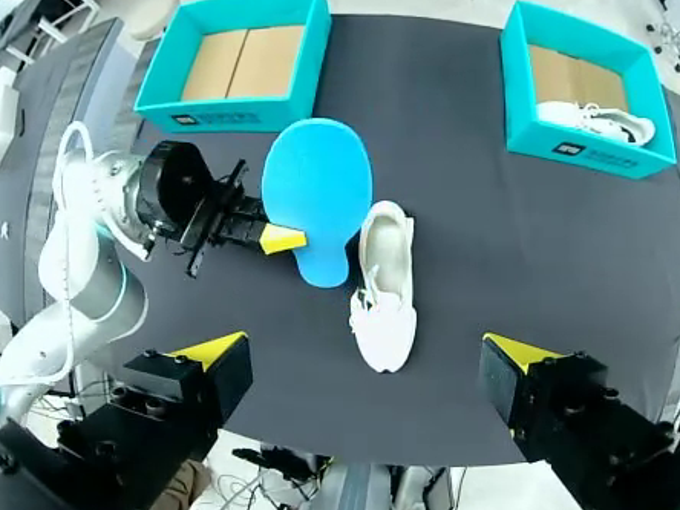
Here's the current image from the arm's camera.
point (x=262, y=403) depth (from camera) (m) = 0.609
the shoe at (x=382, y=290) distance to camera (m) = 0.498
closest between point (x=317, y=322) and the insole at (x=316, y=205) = insole at (x=316, y=205)
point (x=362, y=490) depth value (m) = 0.771
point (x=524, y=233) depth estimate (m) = 0.537
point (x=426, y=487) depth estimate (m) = 0.902
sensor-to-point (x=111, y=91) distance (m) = 0.899
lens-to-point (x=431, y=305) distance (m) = 0.563
